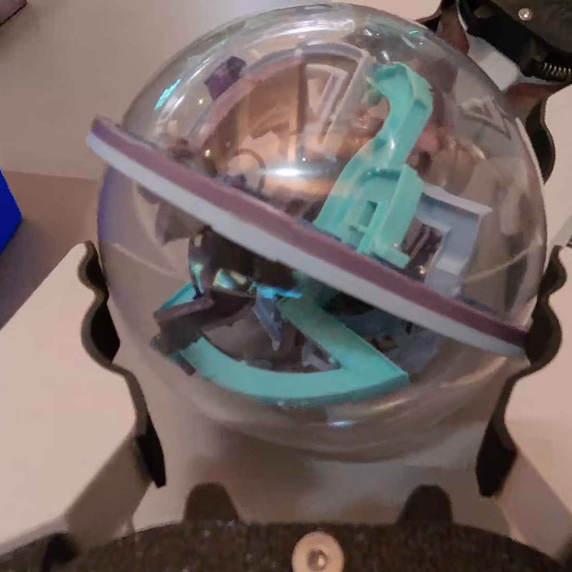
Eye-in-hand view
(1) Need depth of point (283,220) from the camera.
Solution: Around 8.1cm.
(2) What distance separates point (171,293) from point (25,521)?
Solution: My estimate is 5.6cm.
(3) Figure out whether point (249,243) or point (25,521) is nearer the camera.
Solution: Point (25,521), it seems.
